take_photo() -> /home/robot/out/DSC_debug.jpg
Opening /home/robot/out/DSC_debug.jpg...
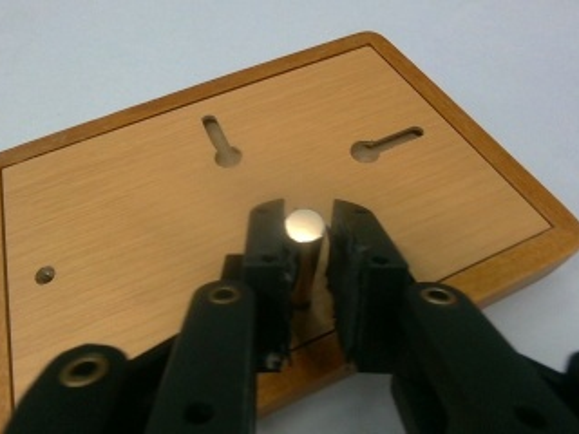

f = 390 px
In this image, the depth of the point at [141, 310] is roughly 11.1 centimeters.
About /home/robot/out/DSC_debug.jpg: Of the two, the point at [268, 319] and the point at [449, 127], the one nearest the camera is the point at [268, 319].
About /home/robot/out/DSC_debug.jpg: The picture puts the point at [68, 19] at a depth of 23.2 centimeters.
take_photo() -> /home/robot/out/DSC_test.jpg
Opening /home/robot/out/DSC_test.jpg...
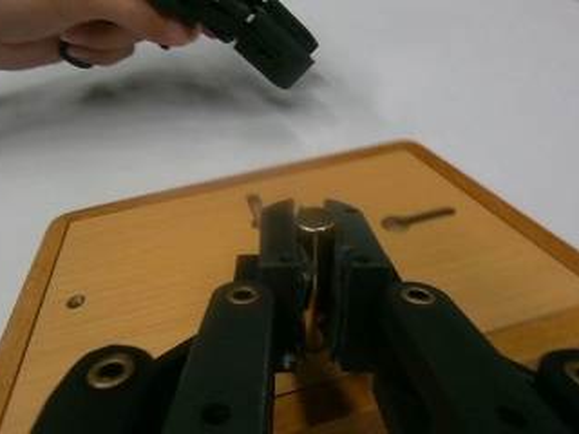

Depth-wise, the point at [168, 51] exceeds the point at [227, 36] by 10.6 centimeters.
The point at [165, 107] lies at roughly 25.9 centimeters from the camera.
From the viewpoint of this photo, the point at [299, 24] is 22.6 centimeters away.
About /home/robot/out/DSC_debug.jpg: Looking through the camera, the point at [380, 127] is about 14.9 centimeters away.
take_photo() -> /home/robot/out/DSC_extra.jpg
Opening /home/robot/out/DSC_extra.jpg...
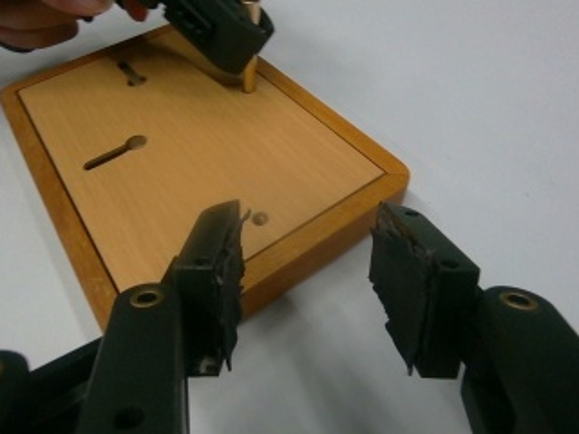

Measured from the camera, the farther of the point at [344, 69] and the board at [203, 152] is the point at [344, 69].
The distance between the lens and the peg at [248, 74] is 17.9 centimeters.
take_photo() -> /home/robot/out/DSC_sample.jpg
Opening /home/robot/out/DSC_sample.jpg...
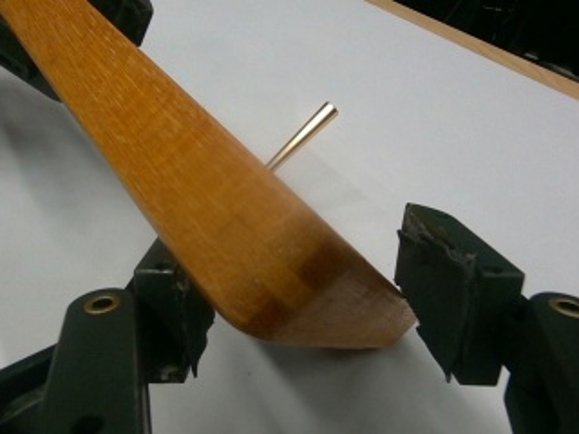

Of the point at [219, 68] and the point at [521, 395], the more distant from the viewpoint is the point at [219, 68].
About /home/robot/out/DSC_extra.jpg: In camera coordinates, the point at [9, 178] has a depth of 18.4 centimeters.
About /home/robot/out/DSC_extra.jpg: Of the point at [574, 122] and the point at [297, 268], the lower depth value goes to the point at [297, 268].
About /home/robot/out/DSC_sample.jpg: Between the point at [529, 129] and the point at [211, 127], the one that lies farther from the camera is the point at [529, 129].
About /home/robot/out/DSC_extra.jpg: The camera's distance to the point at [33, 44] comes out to 19.5 centimeters.
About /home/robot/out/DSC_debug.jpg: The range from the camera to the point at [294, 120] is 15.2 centimeters.
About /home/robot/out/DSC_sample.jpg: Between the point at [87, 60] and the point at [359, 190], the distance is 15.6 centimeters.
